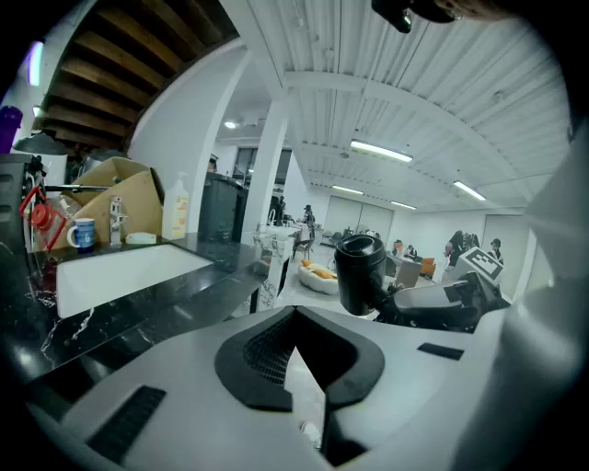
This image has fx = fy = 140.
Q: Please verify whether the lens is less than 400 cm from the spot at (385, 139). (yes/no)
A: yes
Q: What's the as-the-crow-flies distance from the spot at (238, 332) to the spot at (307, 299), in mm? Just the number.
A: 1981
